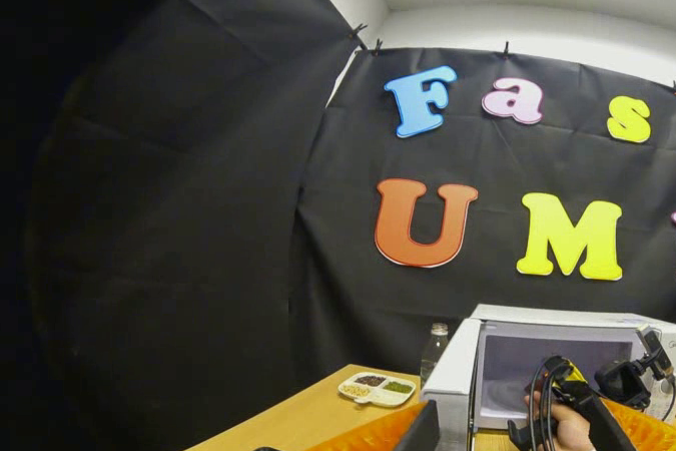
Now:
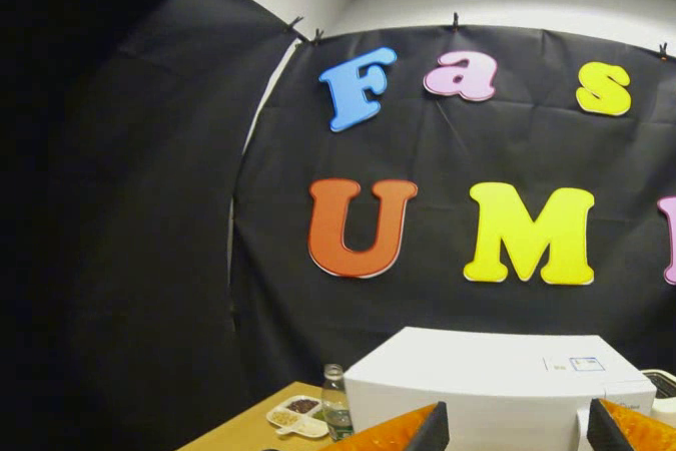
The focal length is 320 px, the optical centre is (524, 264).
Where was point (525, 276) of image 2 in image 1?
[567, 271]
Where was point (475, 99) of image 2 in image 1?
[526, 122]
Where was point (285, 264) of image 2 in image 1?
[351, 251]
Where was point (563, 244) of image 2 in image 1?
[597, 246]
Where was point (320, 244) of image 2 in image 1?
[387, 235]
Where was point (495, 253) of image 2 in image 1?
[543, 251]
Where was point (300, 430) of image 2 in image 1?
[376, 400]
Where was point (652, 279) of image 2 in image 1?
[668, 278]
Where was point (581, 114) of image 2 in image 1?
[611, 140]
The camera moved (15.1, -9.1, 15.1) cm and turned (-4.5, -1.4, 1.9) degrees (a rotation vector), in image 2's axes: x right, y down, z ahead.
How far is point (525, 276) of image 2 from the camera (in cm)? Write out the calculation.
Same point in image 1: (567, 271)
Lens distortion: small
With the camera's turn undone = (567, 271) rotated by (4.5, 1.4, -1.9) degrees = (575, 244)
Parallax in x = 575 - 525 = 50 px
Pixels from centre = 575 - 524 = 51 px
Depth = (focal length * move right - pixels from centre * move ahead) / parallax = (320 * 15.1 - 51 * 15.1) / 50 = (4832 - 770.1) / 50 = 4061.9 / 50 = 81.2 cm
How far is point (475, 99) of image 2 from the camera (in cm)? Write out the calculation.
Same point in image 1: (526, 122)
Lens distortion: too large to triangulate
Depth: about 80.5 cm
